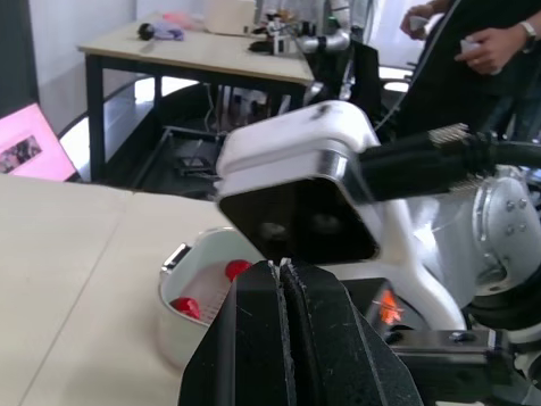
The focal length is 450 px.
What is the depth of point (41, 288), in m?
0.455
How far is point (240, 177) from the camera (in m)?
0.130
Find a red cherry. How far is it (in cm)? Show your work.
Position in the image: (188, 306)
Edges: (175, 300), (199, 312)
Apparent size = sqrt((199 - 175)^2 + (312 - 300)^2) = 27 px
Real size ≈ 2.3 cm
Distance = focal length * real size / apparent size = 450 * 2.3 / 27 = 38.3 cm
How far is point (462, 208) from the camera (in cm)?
20.6
